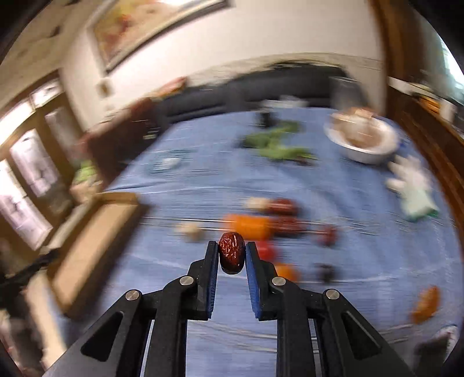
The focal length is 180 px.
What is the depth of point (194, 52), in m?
1.214
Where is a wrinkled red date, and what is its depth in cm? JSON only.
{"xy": [231, 255], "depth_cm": 10.9}
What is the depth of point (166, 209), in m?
0.341
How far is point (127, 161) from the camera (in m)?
1.358
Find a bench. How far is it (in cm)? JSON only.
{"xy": [203, 174], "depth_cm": 39.5}
